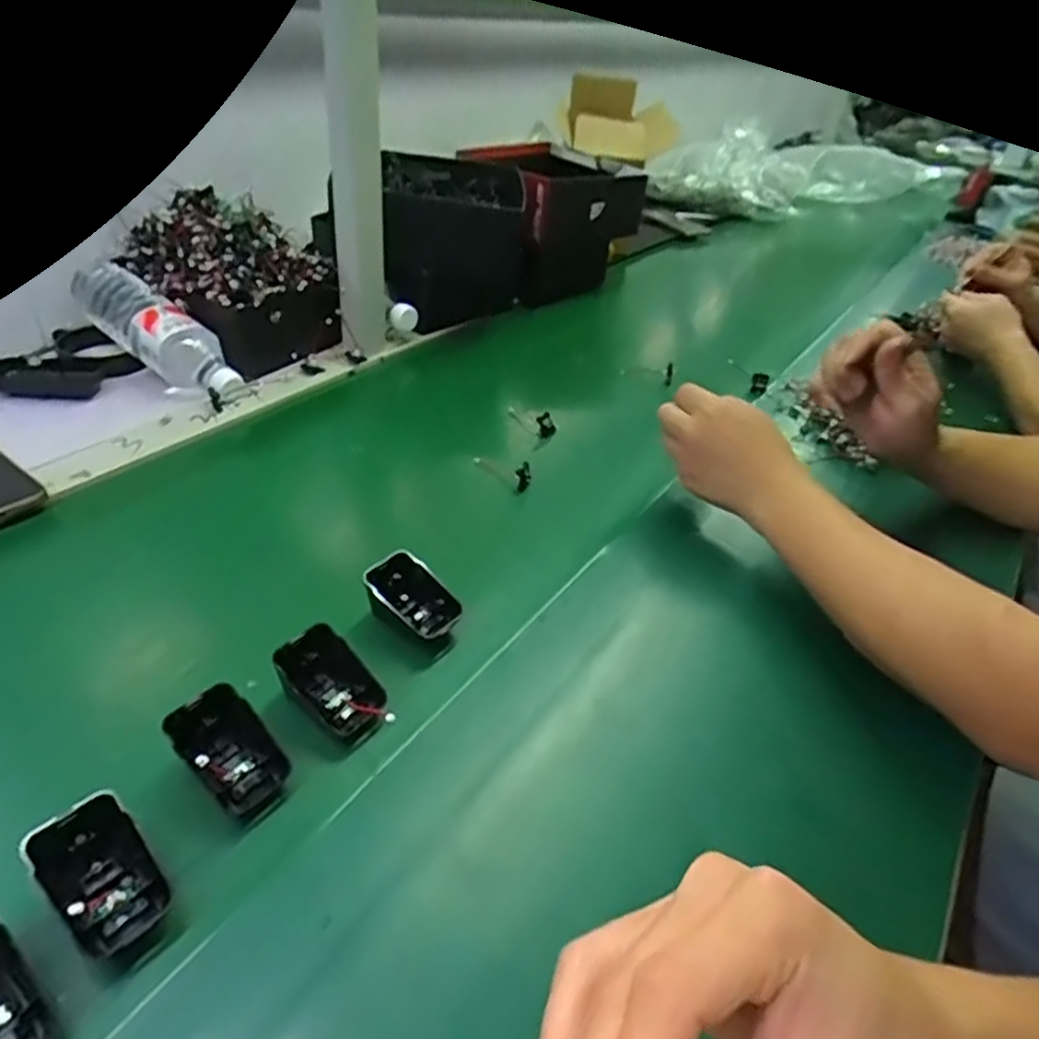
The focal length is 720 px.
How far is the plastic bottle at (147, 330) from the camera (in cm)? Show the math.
Edge pixels: (79, 271), (233, 395)
Actual size: about 21.5 cm
Size in pixels = sqrt((233 - 79)^2 + (395 - 271)^2) = 198 px
Depth = focal length * actual size / size in pixels = 720 * 21.5 / 198 = 78.2 cm
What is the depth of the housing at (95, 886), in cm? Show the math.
Edge pixels: (52, 817), (136, 945)
Actual size: about 7.4 cm
Size in pixels = sqrt((136 - 52)^2 + (945 - 817)^2) = 153 px
Depth = focal length * actual size / size in pixels = 720 * 7.4 / 153 = 34.8 cm
